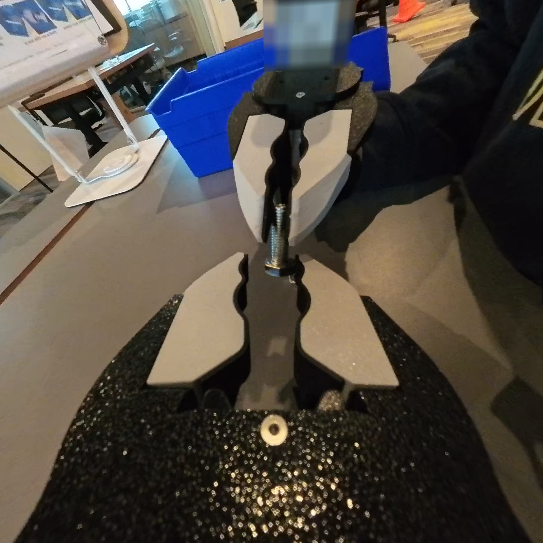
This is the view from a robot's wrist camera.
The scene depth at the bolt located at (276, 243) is 12.1 cm.
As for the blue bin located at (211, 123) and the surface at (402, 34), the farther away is the surface at (402, 34).
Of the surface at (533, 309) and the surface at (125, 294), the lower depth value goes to the surface at (533, 309).
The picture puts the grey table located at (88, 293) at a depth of 26.0 cm.
